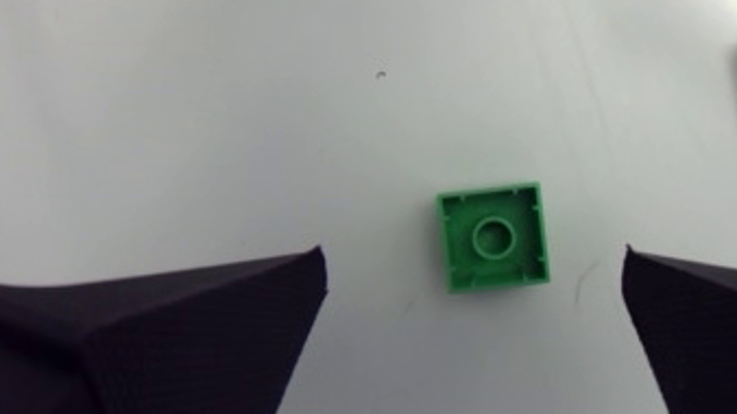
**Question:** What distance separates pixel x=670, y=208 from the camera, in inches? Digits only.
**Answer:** 6.0

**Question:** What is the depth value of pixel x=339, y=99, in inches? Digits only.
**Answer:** 7.0

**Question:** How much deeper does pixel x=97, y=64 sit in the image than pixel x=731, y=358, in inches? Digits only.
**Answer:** 6.0

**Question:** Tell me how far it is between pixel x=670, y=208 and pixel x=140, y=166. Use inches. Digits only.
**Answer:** 8.5

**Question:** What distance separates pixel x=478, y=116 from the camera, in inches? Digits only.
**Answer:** 6.6

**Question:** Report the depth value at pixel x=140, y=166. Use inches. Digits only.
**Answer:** 8.1

